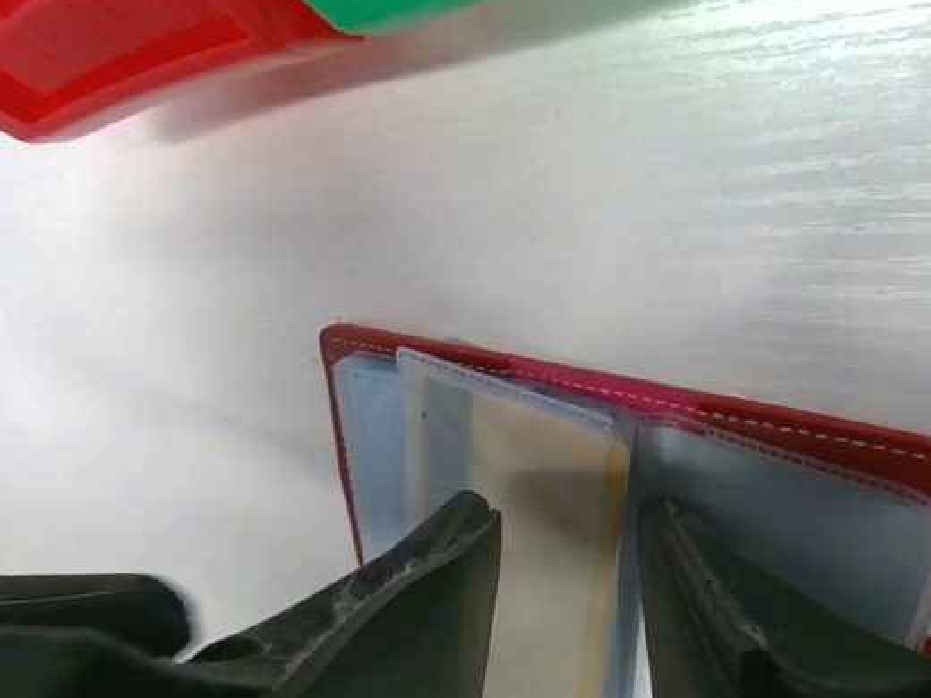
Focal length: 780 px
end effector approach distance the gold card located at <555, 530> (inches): 0.2
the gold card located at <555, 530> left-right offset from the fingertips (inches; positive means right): -0.1
